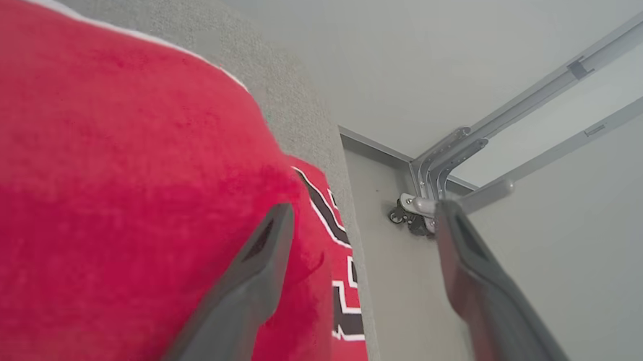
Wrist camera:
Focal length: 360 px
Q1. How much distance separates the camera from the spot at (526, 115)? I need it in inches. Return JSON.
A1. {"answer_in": 30.3}

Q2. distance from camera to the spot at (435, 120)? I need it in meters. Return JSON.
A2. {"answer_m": 0.795}

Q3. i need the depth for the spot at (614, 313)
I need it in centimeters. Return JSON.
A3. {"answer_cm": 53.5}

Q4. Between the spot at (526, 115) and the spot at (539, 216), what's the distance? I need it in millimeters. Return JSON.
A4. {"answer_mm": 246}

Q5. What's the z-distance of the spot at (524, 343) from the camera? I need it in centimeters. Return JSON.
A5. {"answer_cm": 5.9}

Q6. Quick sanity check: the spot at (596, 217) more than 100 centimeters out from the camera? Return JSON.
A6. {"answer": false}

